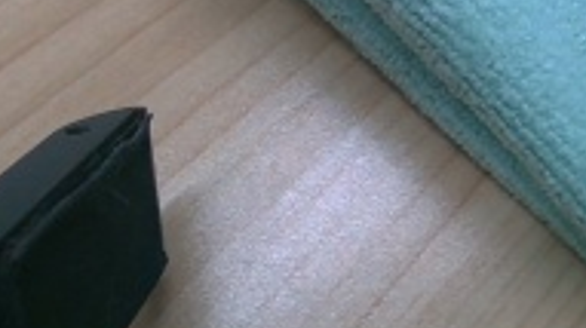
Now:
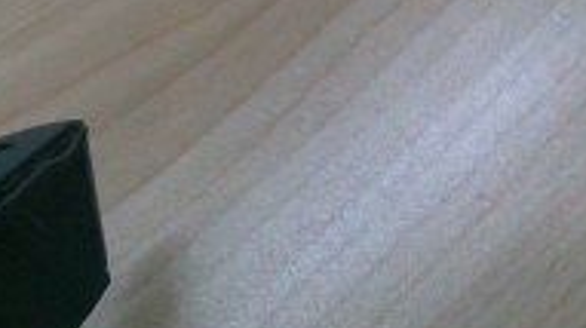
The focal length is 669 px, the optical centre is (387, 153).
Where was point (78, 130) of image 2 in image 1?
on the gripper
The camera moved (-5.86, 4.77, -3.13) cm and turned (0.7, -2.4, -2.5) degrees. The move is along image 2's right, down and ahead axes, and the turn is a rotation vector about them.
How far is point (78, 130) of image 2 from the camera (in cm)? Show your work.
Same point in image 1: it moves with the camera, so can't triangulate
Estimated depth ≈ 8.2 cm
